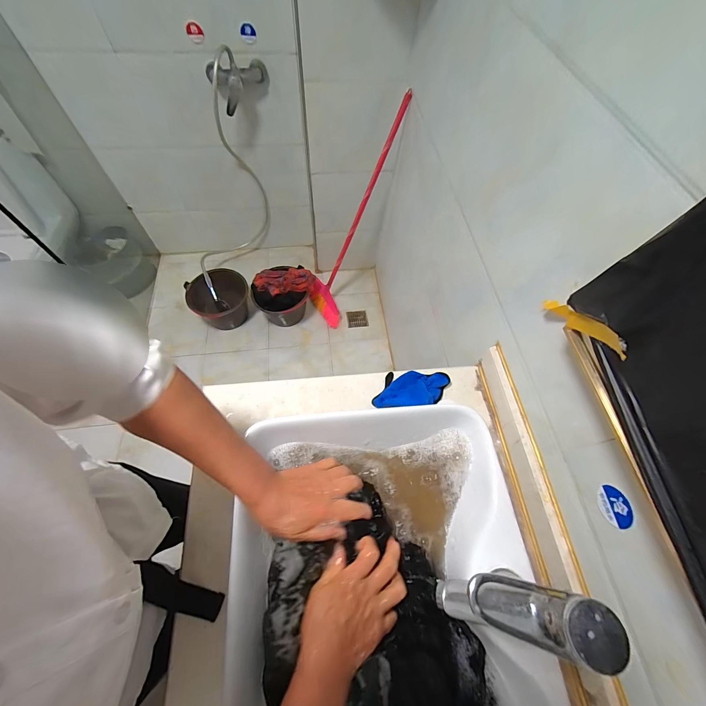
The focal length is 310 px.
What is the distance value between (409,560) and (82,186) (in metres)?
1.819

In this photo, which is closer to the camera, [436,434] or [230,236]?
[436,434]

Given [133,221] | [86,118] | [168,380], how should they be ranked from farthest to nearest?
[133,221]
[86,118]
[168,380]

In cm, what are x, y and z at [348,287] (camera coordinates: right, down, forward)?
(-2.5, -35.8, 169.2)

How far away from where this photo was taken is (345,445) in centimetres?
49.4

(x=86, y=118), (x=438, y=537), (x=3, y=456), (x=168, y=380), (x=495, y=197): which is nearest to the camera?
(x=3, y=456)

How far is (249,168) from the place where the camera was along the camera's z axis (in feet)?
4.730

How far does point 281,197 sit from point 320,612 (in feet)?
5.533

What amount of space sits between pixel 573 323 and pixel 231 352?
4.634 feet

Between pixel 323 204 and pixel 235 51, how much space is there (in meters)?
0.572

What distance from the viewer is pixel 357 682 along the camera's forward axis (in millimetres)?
331

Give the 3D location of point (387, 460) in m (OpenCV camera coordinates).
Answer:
(0.057, 0.176, 0.505)

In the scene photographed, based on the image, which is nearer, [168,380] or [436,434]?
[168,380]

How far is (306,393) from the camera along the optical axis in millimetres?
604

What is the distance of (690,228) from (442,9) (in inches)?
35.66

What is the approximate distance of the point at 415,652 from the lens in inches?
13.93

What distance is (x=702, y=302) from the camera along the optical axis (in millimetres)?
263

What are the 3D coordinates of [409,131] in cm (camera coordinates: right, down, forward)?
(19.6, -77.6, 107.5)

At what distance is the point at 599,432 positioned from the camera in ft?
1.299

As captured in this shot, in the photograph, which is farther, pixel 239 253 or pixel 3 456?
pixel 239 253

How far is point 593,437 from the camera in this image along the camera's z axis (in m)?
0.405

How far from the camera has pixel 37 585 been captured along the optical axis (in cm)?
17.9

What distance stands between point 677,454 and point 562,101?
49.0 centimetres
